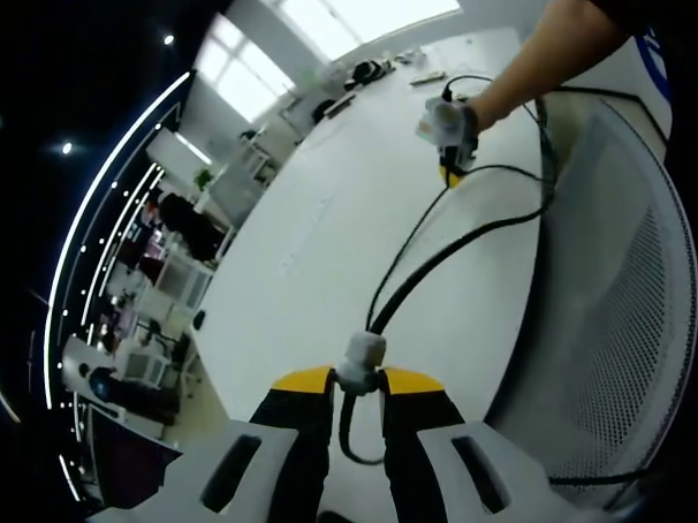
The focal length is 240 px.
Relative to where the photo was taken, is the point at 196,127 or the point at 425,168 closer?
the point at 425,168

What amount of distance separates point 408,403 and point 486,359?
0.917ft

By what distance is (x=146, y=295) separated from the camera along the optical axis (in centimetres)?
355.9

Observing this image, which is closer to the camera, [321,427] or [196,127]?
[321,427]

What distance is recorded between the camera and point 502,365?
25.7cm

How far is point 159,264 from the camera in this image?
186.0 cm

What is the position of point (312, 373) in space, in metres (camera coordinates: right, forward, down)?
(-0.016, 0.100, 0.050)

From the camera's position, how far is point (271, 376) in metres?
0.50

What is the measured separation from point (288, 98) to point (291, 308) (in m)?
3.18

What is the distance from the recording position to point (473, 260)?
361mm

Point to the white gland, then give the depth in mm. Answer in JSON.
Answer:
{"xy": [361, 357], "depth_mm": 116}

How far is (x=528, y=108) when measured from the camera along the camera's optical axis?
41.4cm

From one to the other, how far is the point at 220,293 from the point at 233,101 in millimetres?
3678

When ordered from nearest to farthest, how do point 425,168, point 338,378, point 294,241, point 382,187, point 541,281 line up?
point 338,378, point 541,281, point 425,168, point 382,187, point 294,241

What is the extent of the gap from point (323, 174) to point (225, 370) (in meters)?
0.74

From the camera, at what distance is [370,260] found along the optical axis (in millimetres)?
500

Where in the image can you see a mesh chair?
[634,325]

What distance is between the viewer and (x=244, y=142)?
268.8cm

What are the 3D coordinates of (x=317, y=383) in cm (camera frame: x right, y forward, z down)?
(-1.3, 9.0, 5.0)
